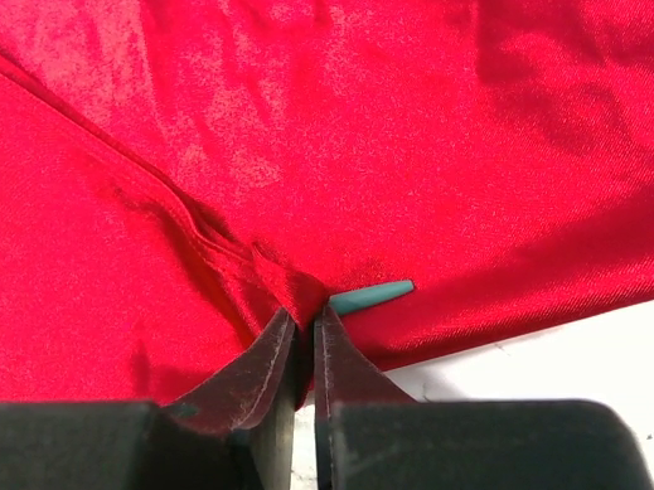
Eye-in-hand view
Q1. Compare the depth of the surface at 92,248 and the surface at 434,85. Which is farther?
A1. the surface at 92,248

Q2. What depth would a depth sensor at the camera report for the surface at 281,323?
A2. 5.1 inches

Q3. Which one is closer to the lens, the surface at 275,174 or the surface at 58,183, in this image?
A3. the surface at 275,174

Q4. At what distance from the camera does the surface at 479,217 appear?
A4. 5.7 inches

Q5. Now find how far the surface at 479,217 is from the surface at 58,183.
A5. 6.7 inches

Q6. How far does the surface at 561,352 lie from the point of view of this shot?
A6. 5.2 inches

